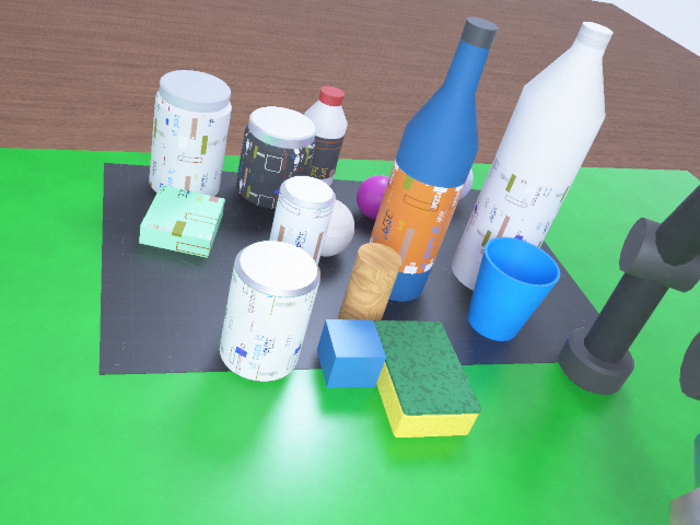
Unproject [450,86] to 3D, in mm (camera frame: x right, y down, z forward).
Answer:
(93, -164, 645)

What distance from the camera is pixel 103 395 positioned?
57.4 centimetres

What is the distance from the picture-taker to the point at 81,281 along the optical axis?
26.50 inches

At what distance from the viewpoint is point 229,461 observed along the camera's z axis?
55.3 cm

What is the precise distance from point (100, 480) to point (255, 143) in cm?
42.2

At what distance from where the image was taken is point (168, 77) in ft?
2.504

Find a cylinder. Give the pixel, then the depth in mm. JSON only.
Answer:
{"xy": [370, 282], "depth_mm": 667}

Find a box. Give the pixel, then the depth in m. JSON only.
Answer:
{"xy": [182, 221], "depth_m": 0.745}

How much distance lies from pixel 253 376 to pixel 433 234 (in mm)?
240

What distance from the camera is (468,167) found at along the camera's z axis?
682 mm

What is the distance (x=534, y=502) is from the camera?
1.946ft

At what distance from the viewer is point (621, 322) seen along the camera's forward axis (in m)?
0.683

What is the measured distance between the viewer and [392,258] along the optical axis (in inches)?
26.64

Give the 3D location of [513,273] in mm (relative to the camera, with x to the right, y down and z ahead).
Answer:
(183, 13, 774)

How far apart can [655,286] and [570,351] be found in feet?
0.382

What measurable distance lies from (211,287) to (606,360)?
1.355 ft

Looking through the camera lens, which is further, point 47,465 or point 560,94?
point 560,94

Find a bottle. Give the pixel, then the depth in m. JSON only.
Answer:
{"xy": [433, 165], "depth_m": 0.665}

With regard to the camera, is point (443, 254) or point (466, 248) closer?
point (466, 248)

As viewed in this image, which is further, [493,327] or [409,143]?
[493,327]

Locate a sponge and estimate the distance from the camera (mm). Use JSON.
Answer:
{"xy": [423, 381], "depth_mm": 623}
